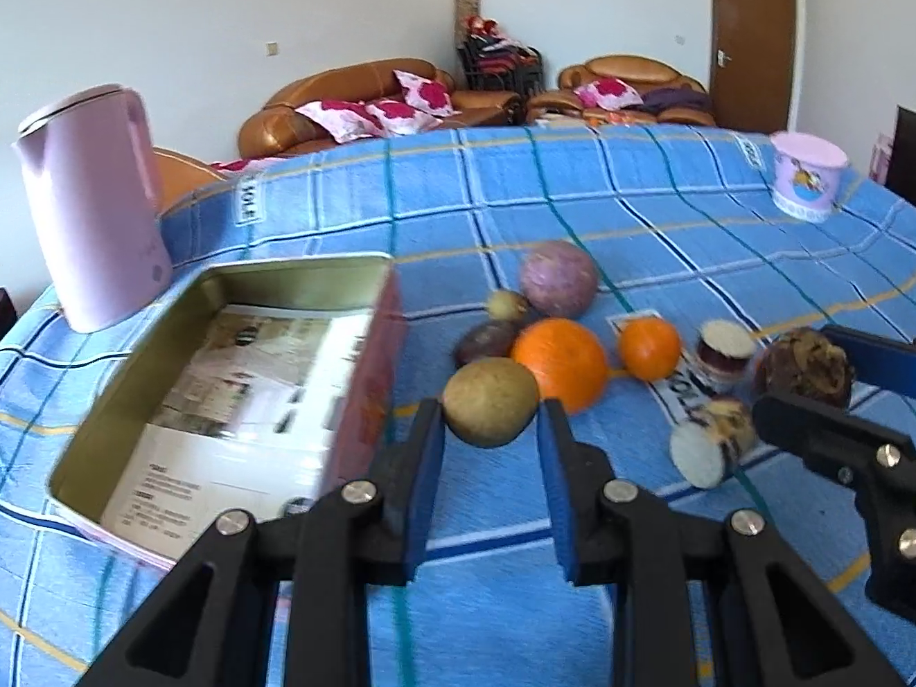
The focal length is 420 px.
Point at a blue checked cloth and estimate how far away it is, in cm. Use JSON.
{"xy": [673, 207], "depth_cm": 41.1}
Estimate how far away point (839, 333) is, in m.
0.115
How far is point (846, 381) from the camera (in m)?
0.101
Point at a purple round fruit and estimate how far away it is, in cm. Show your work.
Location: (557, 273)
Opposite edges: (525, 260), (593, 298)
Size in pixels = sqrt((593 - 525)^2 + (298 - 260)^2) = 78 px
Physical size ≈ 4.6 cm
Distance from the camera = focal length * physical size / size in pixels = 420 * 4.6 / 78 = 24.8 cm
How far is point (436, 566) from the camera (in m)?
0.140
